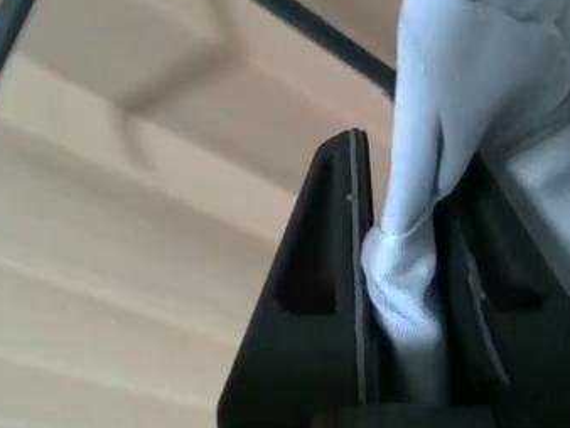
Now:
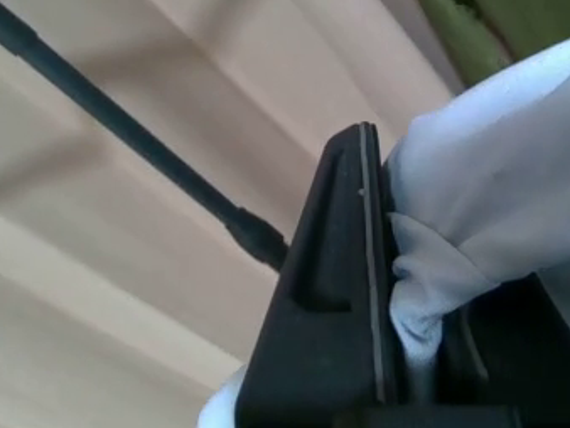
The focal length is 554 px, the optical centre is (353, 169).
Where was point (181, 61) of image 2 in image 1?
out of view
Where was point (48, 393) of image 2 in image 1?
[229, 294]
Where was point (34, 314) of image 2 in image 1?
[204, 221]
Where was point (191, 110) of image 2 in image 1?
out of view
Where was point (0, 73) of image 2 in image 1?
out of view
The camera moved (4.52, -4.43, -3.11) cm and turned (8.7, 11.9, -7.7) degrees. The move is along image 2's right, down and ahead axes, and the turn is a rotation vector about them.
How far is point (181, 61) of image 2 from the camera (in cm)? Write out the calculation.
Match in image 1: out of view, so can't triangulate
Depth: about 62.5 cm
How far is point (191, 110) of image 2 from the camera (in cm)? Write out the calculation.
Match in image 1: out of view, so can't triangulate
Depth: about 63.9 cm
